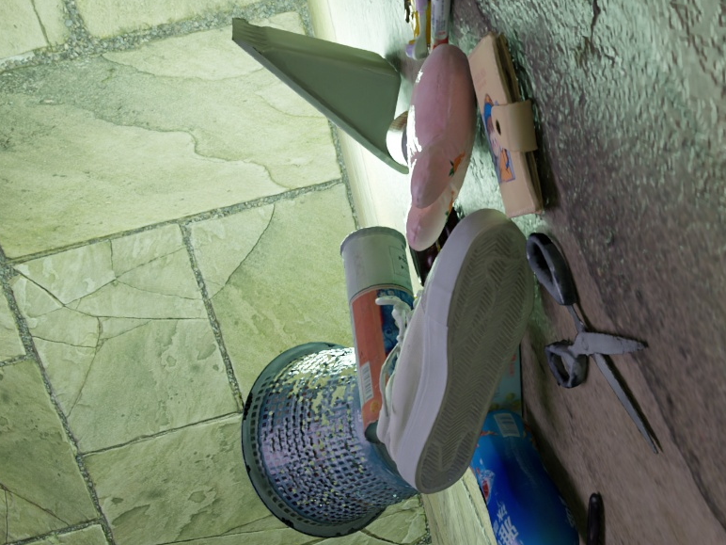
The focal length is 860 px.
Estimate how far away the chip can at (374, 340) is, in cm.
84.3
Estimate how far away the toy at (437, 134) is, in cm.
64.5
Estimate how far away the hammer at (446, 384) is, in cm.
104.0
